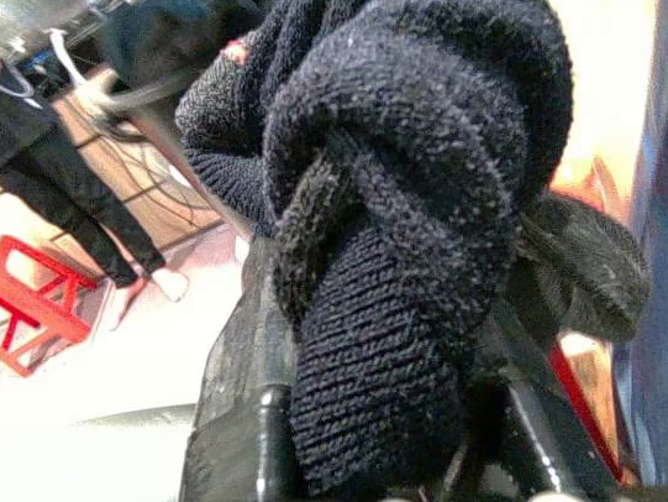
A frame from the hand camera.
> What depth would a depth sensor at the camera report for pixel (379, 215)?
About 56 millimetres.
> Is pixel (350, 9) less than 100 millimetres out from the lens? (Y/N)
Y.
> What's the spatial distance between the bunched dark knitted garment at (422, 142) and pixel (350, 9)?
About 24 millimetres.
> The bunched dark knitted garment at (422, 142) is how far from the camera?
About 53 millimetres.
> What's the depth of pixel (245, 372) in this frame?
About 63 millimetres.
